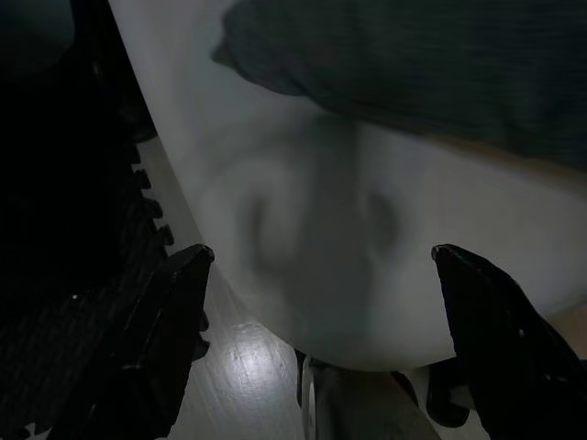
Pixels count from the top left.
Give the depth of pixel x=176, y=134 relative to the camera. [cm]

24.9

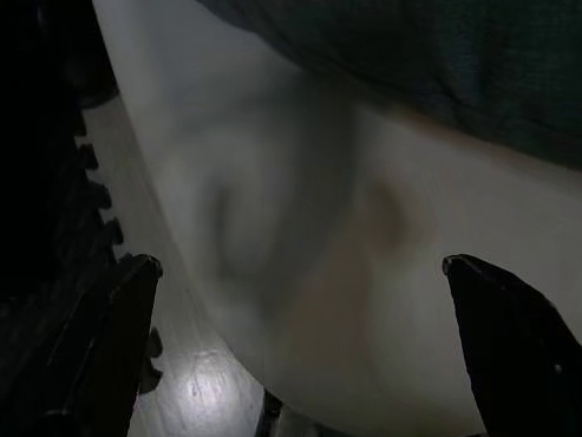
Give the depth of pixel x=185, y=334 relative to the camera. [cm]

63.8

